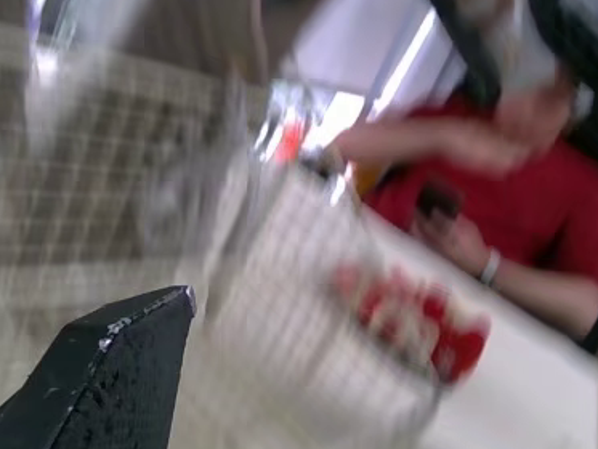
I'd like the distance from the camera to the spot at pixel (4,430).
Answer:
6.3 centimeters
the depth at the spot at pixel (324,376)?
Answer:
42.8 centimeters
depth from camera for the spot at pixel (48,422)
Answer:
6.2 centimeters
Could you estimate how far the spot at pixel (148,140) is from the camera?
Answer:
25.0 centimeters
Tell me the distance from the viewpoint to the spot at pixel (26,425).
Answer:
6.3 centimeters
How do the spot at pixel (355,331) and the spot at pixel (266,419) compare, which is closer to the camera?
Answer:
The spot at pixel (266,419)
